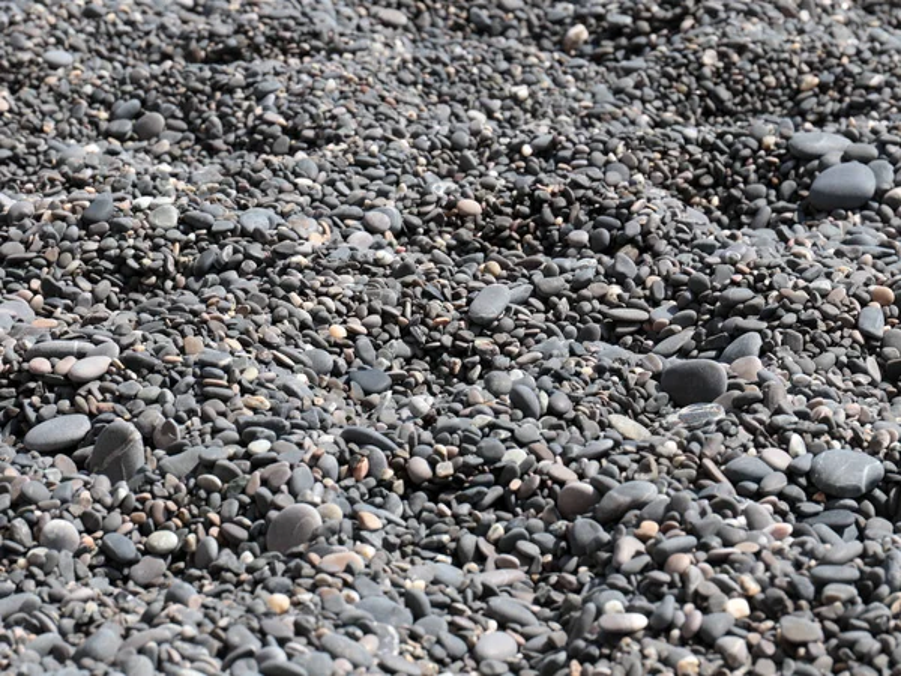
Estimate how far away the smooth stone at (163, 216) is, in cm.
306.1
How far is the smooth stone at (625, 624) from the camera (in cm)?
198.7
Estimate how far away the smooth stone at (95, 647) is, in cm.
197.8
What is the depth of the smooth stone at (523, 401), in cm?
252.9
